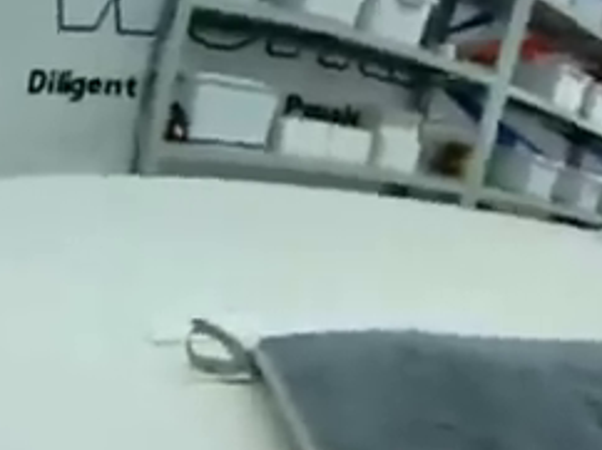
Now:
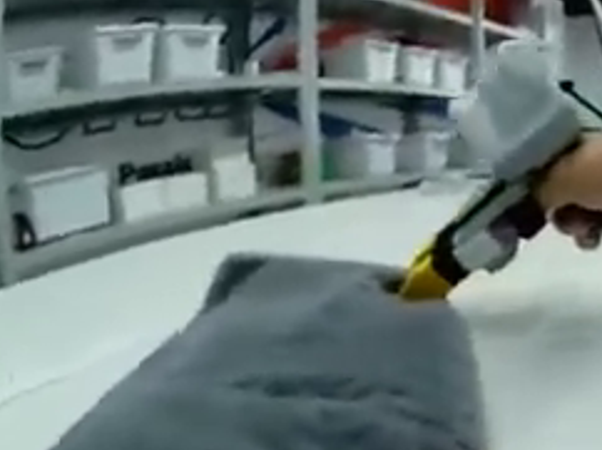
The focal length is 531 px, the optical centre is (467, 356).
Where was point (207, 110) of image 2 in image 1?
[391, 74]
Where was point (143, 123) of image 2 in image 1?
[325, 63]
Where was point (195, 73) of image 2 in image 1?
[396, 35]
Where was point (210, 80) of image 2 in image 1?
[407, 47]
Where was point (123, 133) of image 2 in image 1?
[303, 65]
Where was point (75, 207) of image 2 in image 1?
[236, 119]
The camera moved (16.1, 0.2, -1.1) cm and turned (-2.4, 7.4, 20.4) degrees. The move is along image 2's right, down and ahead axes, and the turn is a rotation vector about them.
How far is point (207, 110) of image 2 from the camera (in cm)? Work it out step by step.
In image 1: (391, 74)
Lens distortion: too large to triangulate
Estimated depth ≈ 243.7 cm
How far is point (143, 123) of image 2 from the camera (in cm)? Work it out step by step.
In image 1: (325, 63)
Lens distortion: too large to triangulate
Estimated depth ≈ 213.8 cm
